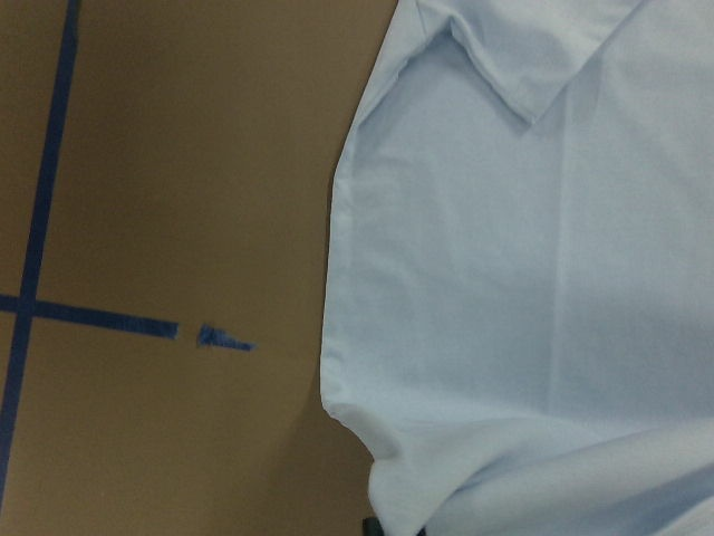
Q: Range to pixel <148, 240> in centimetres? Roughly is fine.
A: About 31 cm.
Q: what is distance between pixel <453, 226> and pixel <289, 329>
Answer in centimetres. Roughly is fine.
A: About 12 cm.
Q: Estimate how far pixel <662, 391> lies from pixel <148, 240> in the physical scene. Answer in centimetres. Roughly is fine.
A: About 32 cm.
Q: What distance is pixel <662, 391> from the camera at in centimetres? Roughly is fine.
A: About 31 cm.
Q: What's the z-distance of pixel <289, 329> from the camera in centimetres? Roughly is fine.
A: About 31 cm.
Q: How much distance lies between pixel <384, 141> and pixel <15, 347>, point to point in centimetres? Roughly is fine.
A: About 25 cm.
